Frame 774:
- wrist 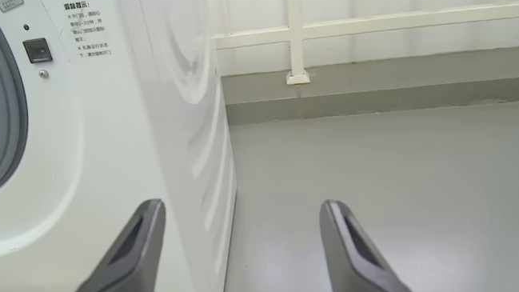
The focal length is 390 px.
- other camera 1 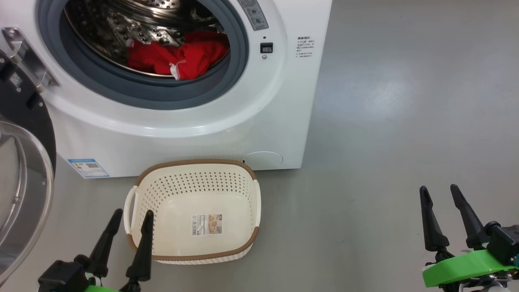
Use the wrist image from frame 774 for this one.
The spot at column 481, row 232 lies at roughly 74 cm from the camera.
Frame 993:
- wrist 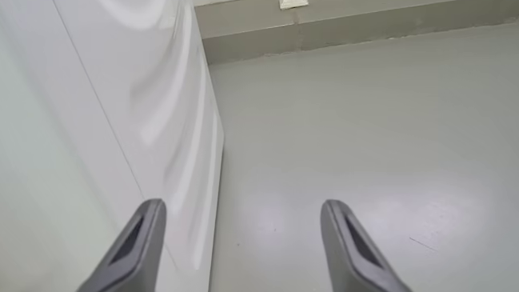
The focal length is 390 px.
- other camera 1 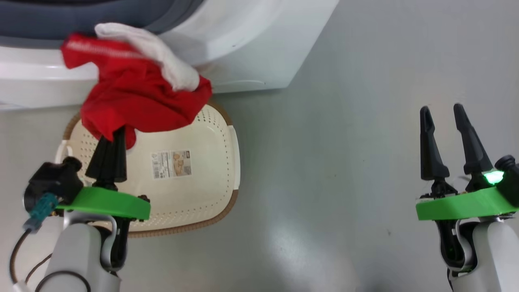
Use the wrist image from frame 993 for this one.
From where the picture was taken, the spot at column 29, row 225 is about 27 cm away.
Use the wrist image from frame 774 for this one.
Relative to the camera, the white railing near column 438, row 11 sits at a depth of 116 cm.
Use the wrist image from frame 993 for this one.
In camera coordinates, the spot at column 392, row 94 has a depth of 79 cm.
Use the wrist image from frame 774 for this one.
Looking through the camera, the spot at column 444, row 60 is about 126 cm away.
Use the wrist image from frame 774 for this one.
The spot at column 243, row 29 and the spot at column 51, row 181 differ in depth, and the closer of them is the spot at column 51, row 181.
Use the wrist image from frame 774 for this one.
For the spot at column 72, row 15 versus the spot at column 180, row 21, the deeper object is the spot at column 180, row 21.
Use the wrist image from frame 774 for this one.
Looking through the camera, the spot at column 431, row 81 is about 115 cm away.
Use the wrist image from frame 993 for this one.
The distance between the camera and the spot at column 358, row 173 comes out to 65 cm.
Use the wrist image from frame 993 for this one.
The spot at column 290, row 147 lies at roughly 72 cm from the camera.
